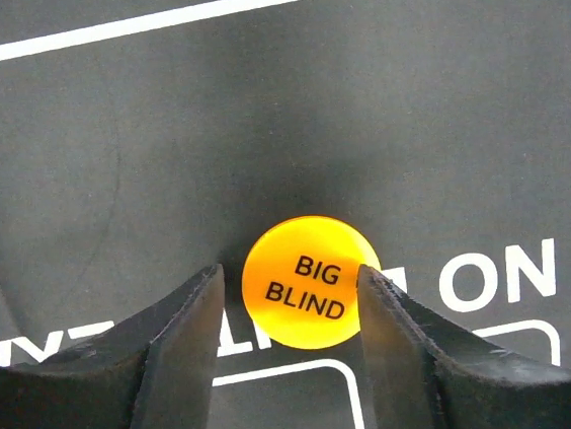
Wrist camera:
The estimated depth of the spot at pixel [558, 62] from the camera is 138 millimetres.
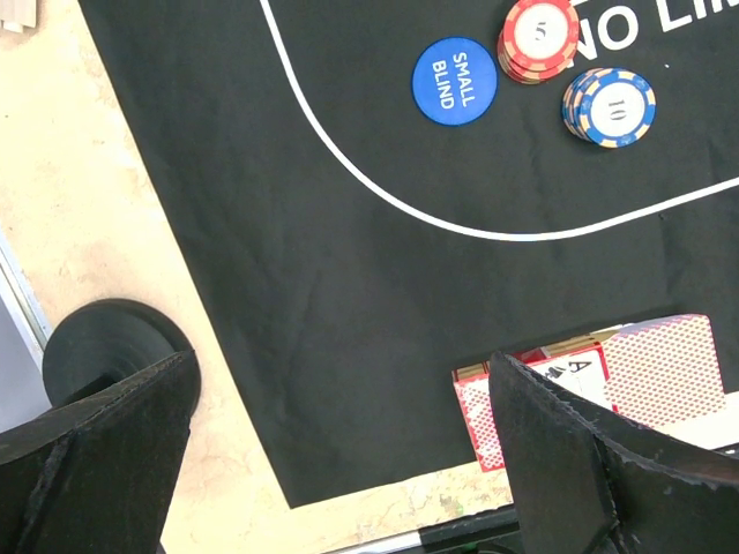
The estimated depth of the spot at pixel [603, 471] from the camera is 80 millimetres.
